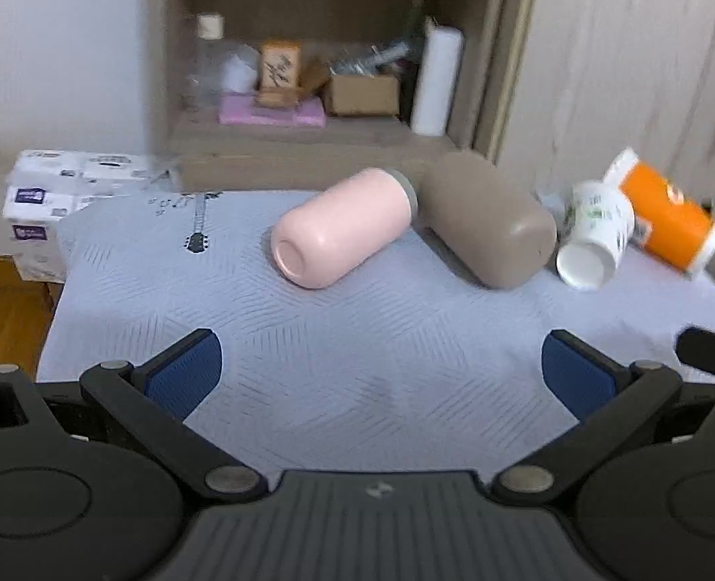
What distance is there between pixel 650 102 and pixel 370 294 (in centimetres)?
65.3

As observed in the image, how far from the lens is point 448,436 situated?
0.918 ft

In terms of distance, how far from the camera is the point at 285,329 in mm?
329

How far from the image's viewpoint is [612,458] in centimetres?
6.8

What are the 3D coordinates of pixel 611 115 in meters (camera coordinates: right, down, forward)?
(0.410, -0.270, 0.698)

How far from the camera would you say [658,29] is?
0.60 metres

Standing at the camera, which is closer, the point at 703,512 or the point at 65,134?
the point at 703,512

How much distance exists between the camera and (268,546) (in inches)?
2.09

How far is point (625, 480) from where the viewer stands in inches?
2.30

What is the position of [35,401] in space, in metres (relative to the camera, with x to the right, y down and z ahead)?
(-0.058, 0.022, 0.076)

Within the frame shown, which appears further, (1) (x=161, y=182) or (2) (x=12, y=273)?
(2) (x=12, y=273)

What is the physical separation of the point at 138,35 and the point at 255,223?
726 mm

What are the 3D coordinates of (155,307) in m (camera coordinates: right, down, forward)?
(-0.139, 0.015, 0.326)

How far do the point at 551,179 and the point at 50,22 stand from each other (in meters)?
1.03

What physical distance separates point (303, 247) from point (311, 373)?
3.36 inches

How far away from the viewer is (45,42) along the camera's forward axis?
81.6cm

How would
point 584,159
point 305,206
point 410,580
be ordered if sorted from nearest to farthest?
point 410,580 → point 305,206 → point 584,159

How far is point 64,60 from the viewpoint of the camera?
853mm

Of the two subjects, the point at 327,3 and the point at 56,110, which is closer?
the point at 327,3

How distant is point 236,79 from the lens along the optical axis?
2.653ft

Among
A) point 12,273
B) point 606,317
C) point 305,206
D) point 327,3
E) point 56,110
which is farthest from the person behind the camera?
point 12,273

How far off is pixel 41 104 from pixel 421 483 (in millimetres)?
1186

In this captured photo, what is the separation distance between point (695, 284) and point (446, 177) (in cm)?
28.4
